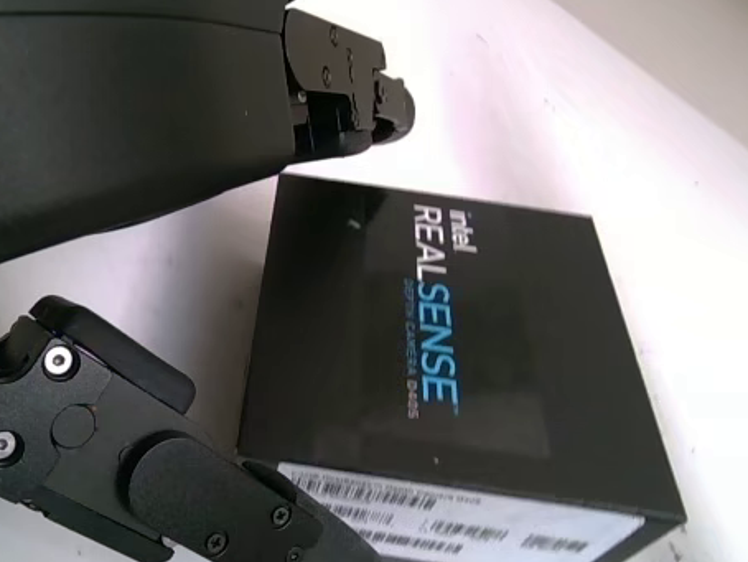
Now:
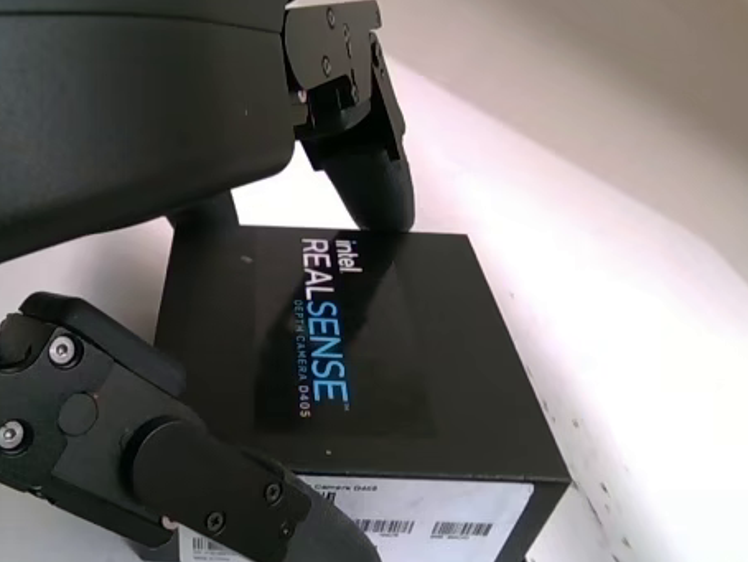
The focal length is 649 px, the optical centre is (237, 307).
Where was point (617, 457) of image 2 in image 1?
[685, 440]
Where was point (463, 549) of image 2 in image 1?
[550, 559]
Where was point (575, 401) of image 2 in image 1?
[651, 378]
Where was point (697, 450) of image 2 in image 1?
out of view
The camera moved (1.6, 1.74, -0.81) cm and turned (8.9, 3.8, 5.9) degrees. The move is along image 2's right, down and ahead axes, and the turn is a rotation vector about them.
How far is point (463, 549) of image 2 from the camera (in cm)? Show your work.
Same point in image 1: (550, 559)
Lens distortion: small
Corrected for the turn = (550, 559) rotated by (-8.9, -3.8, -5.9) degrees = (549, 639)
Disparity in y = 639 - 549 = 90 px
Pixels from centre = 639 - 307 = 332 px
Depth = (focal length × move down - pixels from centre × move ahead) / disparity = (649 × 1.74 - 332 × (-0.81)) / 90 = (1129.26 - (-268.92)) / 90 = 1398.18 / 90 = 15.5 cm
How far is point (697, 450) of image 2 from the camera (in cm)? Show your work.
Same point in image 1: out of view, so can't triangulate
Depth by eye ≈ 38.0 cm
